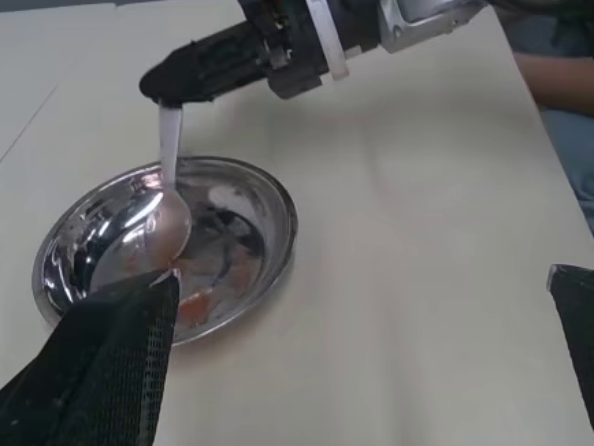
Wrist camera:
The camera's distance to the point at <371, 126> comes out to 39.4 cm.
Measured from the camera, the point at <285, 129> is 40.4 cm away.
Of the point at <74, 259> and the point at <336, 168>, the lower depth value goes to the point at <74, 259>.
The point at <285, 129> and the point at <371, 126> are 6.4 cm apart.
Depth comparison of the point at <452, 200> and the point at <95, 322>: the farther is the point at <452, 200>.
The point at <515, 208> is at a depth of 32.0 cm.
